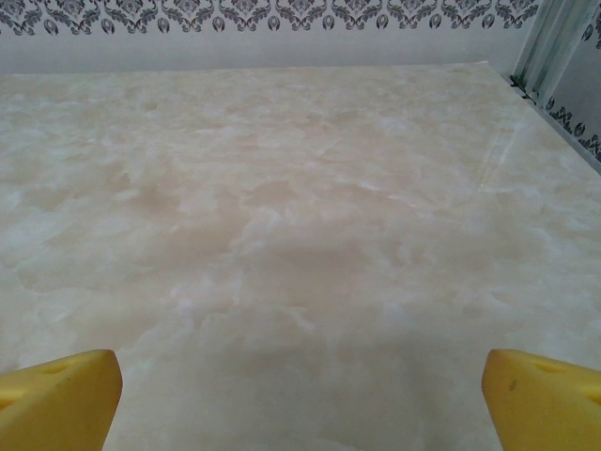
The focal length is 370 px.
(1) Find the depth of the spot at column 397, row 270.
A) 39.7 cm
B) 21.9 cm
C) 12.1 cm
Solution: B) 21.9 cm
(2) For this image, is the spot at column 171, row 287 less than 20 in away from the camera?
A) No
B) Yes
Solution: B) Yes
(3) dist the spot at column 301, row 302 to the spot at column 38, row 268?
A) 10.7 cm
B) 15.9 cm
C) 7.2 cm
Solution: B) 15.9 cm
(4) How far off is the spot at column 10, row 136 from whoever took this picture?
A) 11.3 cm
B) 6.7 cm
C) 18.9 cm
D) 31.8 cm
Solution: D) 31.8 cm
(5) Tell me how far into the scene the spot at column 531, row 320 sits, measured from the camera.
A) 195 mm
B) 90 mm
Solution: A) 195 mm
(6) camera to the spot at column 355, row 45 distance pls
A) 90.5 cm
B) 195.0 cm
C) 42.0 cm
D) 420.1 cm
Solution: C) 42.0 cm
